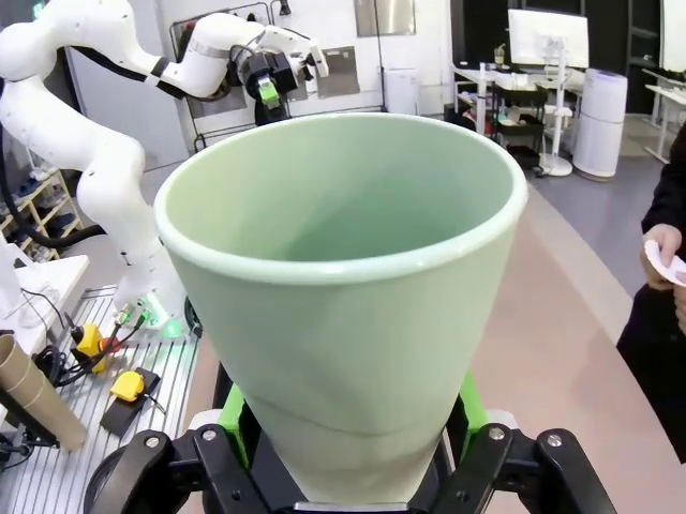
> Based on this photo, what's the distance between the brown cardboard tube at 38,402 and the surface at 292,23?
3.923 m.
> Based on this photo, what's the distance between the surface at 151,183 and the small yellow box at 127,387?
3.384 m.
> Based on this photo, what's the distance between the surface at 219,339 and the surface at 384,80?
4.134 m.
